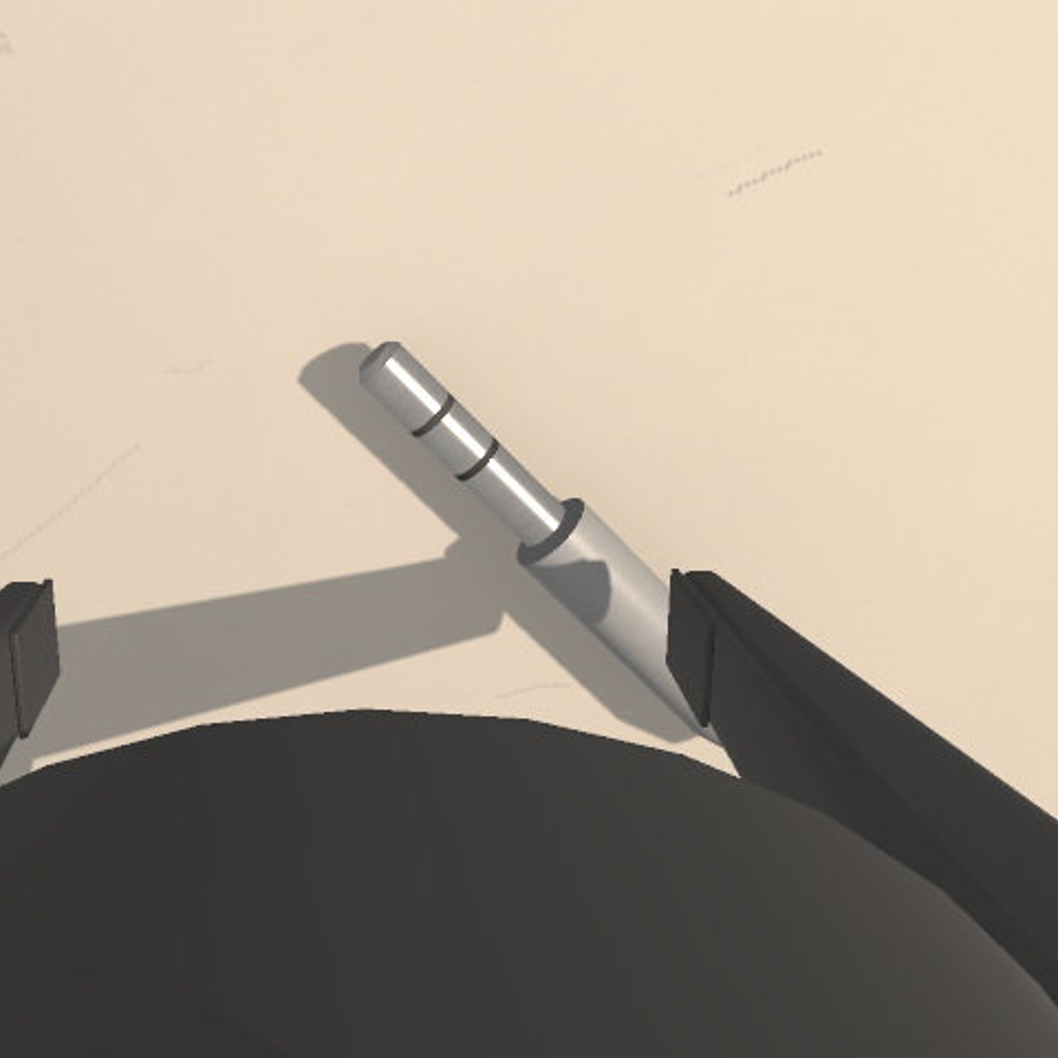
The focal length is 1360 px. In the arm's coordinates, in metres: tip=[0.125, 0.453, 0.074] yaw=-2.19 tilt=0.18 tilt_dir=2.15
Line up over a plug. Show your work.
Plug: pixel (545, 525)
Going straight down, the gripper lands at: (373, 531)
Gap right in the picture ≈ 0.020 m
Gap up in the picture ≈ 0.006 m
Picture right, in the arm's axes = (cos(yaw), sin(yaw)) = (cos(-2.19), sin(-2.19)) = (-0.580, -0.814)
Picture up, in the arm's axes = (-sin(yaw), cos(yaw)) = (0.814, -0.580)
Move = gap right · picture right + gap up · picture up = 0.020 · (-0.580, -0.814) + 0.006 · (0.814, -0.580) = (-0.007, -0.020) m
New position = tip + move = (0.125, 0.453) + (-0.007, -0.020) = (0.118, 0.433) m
Length of the move = √((-0.007)² + (-0.020)²) = 0.021 m
Lined up to begin with (within 0.02 m)? 0.021 ≥ 0.02, so no
